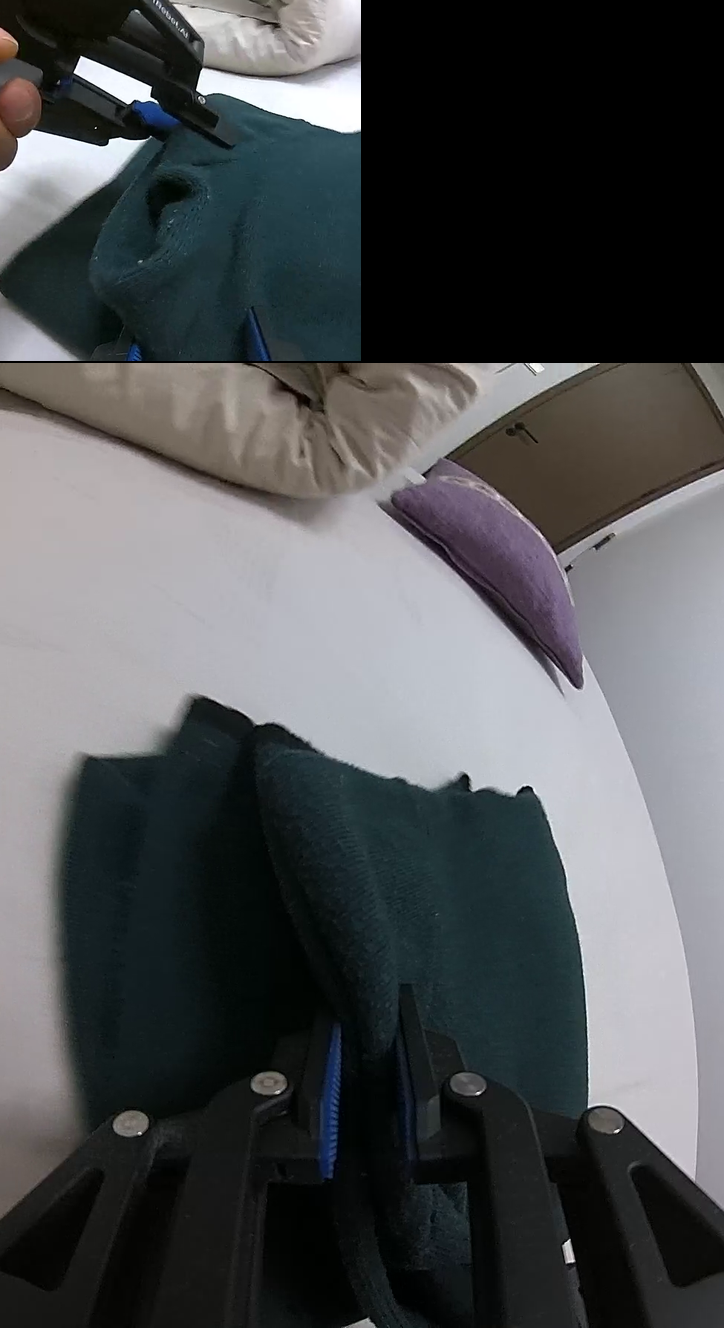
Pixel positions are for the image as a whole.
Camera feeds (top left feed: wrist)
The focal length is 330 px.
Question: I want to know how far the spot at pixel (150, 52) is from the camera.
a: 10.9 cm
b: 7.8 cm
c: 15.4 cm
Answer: c

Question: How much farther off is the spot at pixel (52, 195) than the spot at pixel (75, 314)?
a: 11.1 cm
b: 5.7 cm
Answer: a

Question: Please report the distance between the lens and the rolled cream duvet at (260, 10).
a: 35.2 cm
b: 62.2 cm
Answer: b

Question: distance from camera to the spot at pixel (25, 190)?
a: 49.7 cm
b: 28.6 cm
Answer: b

